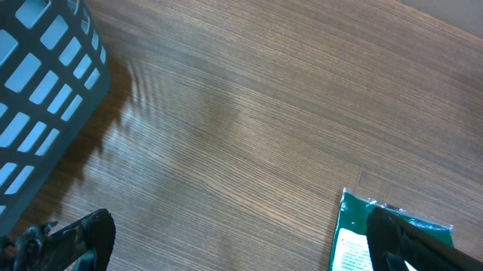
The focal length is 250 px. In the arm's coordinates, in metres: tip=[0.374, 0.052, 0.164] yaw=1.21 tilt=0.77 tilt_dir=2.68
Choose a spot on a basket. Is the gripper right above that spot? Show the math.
Basket: pixel (54, 72)
Where the gripper would land: (224, 216)
Error right in the image ≈ -0.137 m
Error up in the image ≈ 0.104 m
Image right, in the arm's axes = (cos(yaw), sin(yaw)) = (cos(1.21), sin(1.21)) = (0.353, 0.936)
Image up, in the arm's axes = (-sin(yaw), cos(yaw)) = (-0.936, 0.353)
Move = error right * image right + error up * image up = -0.137 * (0.353, 0.936) + 0.104 * (-0.936, 0.353) = (-0.146, -0.092) m
New position = tip + move = (0.374, 0.052) + (-0.146, -0.092) = (0.228, -0.040) m
Length of the move = sqrt((-0.146)^2 + (-0.092)^2) = 0.173 m
Lined up (within 0.02 m)? 0.173 >= 0.02, so no
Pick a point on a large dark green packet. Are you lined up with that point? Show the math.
Large dark green packet: pixel (356, 207)
Where the gripper would land: (224, 216)
Error right in the image ≈ 0.148 m
Error up in the image ≈ 0.011 m
Image right, in the arm's axes = (cos(yaw), sin(yaw)) = (cos(1.21), sin(1.21)) = (0.353, 0.936)
Image up, in the arm's axes = (-sin(yaw), cos(yaw)) = (-0.936, 0.353)
Move = error right * image right + error up * image up = 0.148 * (0.353, 0.936) + 0.011 * (-0.936, 0.353) = (0.042, 0.142) m
New position = tip + move = (0.374, 0.052) + (0.042, 0.142) = (0.416, 0.194) m
Length of the move = sqrt(0.042^2 + 0.142^2) = 0.148 m
Lined up (within 0.02 m)? 0.148 >= 0.02, so no
